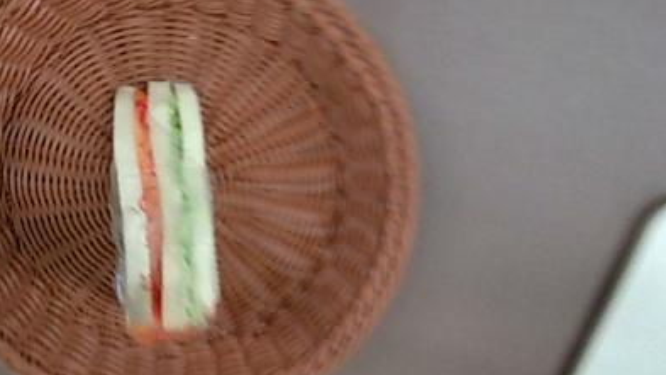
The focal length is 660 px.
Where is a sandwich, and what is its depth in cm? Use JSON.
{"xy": [163, 207], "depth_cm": 34.7}
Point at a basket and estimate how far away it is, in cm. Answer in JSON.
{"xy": [322, 89], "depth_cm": 40.4}
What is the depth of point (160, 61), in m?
0.403
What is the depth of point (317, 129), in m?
0.414
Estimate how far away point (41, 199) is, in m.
0.422
